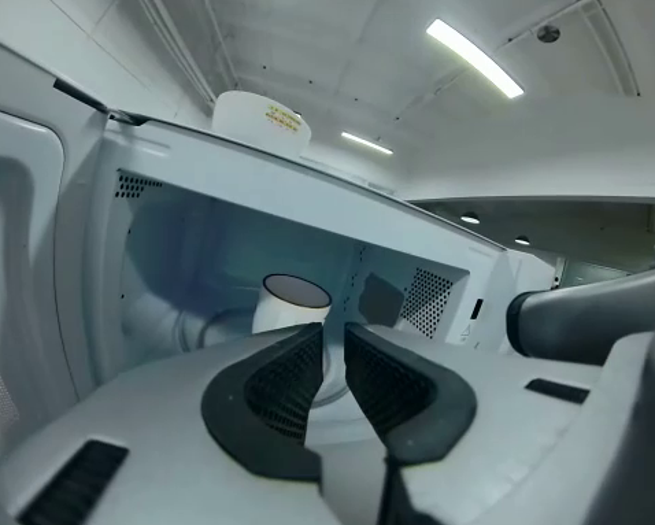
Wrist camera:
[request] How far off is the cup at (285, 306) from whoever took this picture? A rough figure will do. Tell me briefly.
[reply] Its depth is about 19 cm.
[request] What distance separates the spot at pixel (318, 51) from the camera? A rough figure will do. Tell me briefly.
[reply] I'd estimate 240 cm.
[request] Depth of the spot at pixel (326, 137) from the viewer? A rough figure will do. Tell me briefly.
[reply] I'd estimate 470 cm.
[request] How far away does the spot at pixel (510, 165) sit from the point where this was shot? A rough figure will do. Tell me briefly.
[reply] 231 cm, roughly.
